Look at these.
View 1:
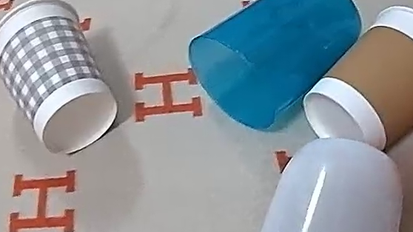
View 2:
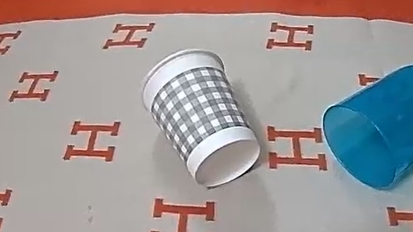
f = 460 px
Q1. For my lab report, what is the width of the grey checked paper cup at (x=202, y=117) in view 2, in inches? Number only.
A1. 2.3

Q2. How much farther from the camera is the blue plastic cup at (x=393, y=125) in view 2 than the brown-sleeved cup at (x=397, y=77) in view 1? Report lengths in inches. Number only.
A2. 2.4

